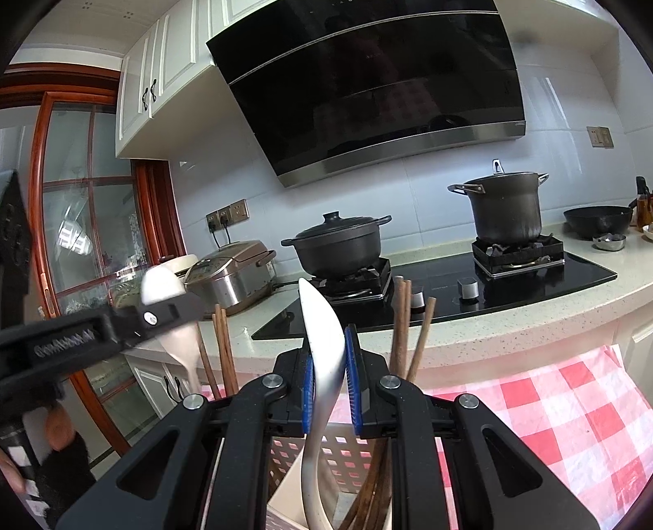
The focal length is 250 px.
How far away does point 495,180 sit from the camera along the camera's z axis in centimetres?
44.9

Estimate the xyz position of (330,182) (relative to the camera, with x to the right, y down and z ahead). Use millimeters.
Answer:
(13, -314, 940)

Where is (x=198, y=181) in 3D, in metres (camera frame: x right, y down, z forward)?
(-0.659, -0.434, 1.145)

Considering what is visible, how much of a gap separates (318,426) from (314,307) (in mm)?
58

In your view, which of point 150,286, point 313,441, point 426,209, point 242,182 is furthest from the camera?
point 242,182

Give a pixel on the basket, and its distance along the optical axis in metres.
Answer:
(347, 455), 0.167 metres

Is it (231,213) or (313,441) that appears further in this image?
(231,213)

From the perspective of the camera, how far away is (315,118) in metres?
0.713

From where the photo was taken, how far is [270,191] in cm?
102.7

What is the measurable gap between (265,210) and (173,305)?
38.66 inches

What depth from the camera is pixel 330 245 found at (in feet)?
1.947

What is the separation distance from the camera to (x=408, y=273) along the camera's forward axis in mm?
713

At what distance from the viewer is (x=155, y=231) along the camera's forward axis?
46.54 inches

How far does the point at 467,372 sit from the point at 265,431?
1.233 feet

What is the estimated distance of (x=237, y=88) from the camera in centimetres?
65.3

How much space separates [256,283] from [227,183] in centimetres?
55.2

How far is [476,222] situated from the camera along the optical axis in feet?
1.857

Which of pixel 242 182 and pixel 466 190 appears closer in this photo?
pixel 466 190
